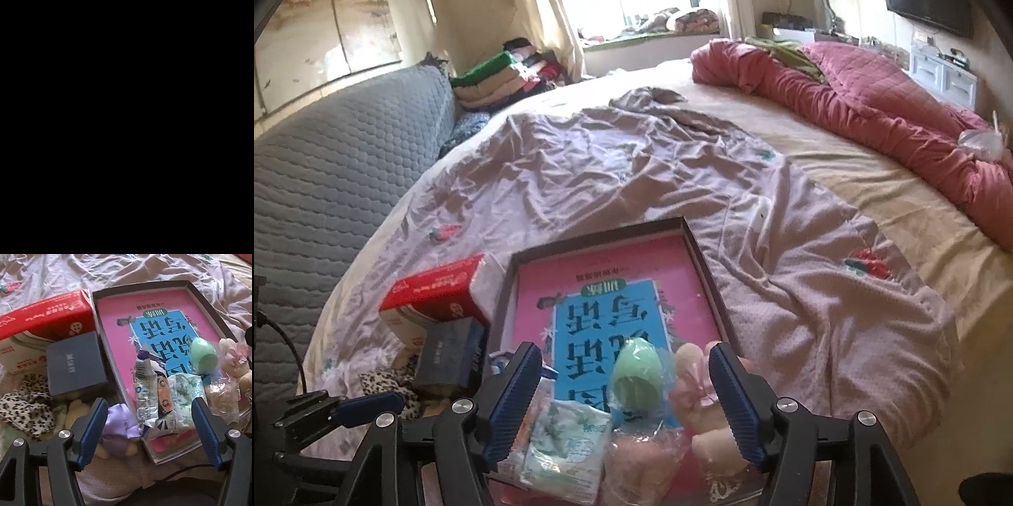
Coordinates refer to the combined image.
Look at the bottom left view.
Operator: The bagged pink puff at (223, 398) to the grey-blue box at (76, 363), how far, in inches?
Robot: 7.9 inches
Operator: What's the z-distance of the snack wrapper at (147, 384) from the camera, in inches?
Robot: 7.7 inches
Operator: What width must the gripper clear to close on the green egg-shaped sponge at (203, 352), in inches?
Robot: 1.7 inches
